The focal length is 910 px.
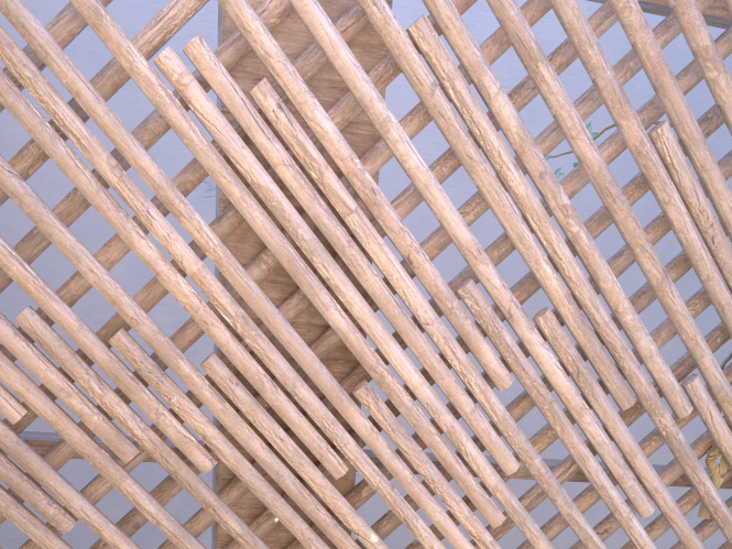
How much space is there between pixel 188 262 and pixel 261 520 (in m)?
0.44

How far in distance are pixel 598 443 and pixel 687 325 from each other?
25cm

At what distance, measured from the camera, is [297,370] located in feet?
5.24

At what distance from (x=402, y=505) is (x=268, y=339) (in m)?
0.36

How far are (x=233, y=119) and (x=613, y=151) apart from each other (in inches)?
24.2

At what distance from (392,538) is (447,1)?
1.99 meters

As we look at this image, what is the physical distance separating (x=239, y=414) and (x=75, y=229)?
158cm

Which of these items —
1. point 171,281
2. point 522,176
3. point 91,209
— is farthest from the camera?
point 91,209

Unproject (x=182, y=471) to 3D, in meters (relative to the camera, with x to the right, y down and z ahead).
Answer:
(-0.30, 0.30, 1.51)

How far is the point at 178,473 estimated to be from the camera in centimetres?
150

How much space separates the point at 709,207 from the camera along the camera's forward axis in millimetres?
1664

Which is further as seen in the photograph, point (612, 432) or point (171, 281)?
point (612, 432)

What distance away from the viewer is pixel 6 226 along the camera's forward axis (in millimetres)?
2984

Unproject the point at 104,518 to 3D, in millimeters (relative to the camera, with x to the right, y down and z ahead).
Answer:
(-435, 379, 1491)

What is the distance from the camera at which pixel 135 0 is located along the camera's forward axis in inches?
118

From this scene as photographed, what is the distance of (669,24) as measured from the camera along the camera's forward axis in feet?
5.55

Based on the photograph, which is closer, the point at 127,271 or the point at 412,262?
the point at 412,262

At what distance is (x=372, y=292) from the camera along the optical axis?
1558mm

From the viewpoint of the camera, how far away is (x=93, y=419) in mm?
1476

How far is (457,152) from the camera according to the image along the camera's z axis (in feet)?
5.17

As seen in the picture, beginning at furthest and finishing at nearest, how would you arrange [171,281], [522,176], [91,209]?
[91,209] > [522,176] > [171,281]

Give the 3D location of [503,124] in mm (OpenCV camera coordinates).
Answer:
(214, -213, 1587)

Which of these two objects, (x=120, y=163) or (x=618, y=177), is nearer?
(x=120, y=163)
